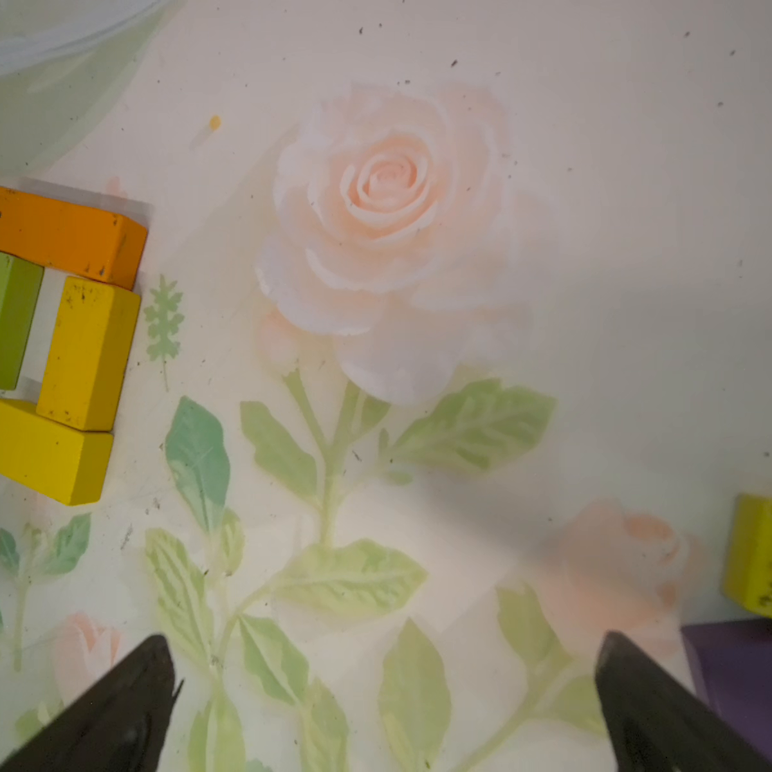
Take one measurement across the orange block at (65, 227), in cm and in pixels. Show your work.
Physical span ≈ 2.8 cm
Edges: (54, 267), (72, 203)
Span in the image = √((72 − 54)² + (267 − 203)²) = 66 px
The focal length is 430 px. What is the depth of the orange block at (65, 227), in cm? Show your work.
Depth = focal length × physical span / span in the image = 430 × 2.8 / 66 = 18.2 cm
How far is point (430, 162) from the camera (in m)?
0.161
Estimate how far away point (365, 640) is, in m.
0.160
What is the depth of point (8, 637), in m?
0.211
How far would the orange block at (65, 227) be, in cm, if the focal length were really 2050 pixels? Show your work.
Depth = focal length × physical span / span in the image = 2050 × 2.8 / 66 = 87.0 cm
